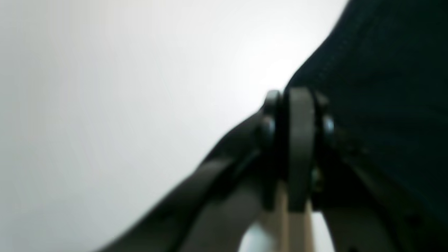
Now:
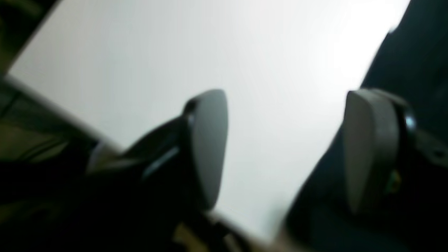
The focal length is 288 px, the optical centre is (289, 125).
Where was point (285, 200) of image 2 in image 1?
out of view
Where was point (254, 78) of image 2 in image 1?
out of view
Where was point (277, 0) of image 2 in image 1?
out of view
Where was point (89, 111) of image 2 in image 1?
out of view
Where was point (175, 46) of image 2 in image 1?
out of view
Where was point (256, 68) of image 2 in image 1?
out of view
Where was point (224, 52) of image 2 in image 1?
out of view
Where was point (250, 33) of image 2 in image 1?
out of view
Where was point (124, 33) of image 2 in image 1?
out of view
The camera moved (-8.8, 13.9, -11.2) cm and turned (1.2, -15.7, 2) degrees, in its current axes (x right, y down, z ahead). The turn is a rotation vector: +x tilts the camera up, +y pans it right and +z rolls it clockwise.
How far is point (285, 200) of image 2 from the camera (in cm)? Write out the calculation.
Match in image 1: out of view, so can't triangulate
Depth by eye ≈ 19.2 cm
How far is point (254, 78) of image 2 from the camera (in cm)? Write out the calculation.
Match in image 1: out of view, so can't triangulate
Depth by eye ≈ 21.8 cm
